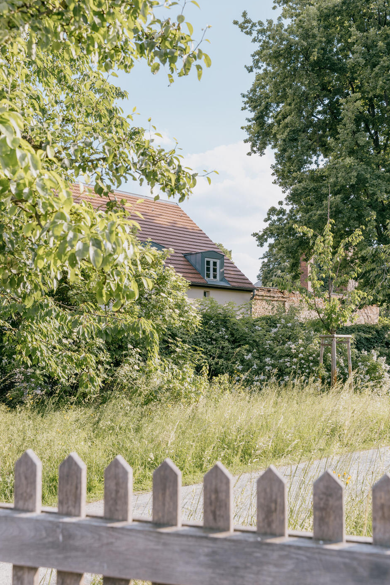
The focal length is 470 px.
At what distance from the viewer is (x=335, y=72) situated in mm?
19041

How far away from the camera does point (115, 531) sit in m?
1.50

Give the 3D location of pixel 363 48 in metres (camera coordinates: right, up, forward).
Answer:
(6.10, 8.85, 17.07)

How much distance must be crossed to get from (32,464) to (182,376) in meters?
7.28

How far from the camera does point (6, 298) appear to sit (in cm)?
446

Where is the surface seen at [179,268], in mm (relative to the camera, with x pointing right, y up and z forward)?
(-741, 1100, 21945)

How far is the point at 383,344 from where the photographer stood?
1551 cm

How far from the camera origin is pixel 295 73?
1911 centimetres

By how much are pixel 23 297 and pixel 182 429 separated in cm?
384

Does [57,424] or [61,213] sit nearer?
[61,213]

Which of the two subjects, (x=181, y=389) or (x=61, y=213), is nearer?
(x=61, y=213)

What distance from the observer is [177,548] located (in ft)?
4.75

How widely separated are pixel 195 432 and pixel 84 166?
415 centimetres

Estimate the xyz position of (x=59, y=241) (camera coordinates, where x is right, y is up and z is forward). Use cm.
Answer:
(-63, 24, 219)

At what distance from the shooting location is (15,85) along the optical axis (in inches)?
162

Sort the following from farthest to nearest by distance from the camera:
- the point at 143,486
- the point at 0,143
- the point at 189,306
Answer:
the point at 189,306 → the point at 143,486 → the point at 0,143

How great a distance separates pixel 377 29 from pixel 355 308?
38.4 feet

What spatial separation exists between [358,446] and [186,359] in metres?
5.26

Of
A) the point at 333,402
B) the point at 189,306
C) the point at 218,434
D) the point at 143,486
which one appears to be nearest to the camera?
the point at 143,486

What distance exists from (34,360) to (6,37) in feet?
12.9

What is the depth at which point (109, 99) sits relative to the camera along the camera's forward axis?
6195 millimetres

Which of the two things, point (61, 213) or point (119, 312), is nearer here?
point (61, 213)

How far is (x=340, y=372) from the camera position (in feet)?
43.8
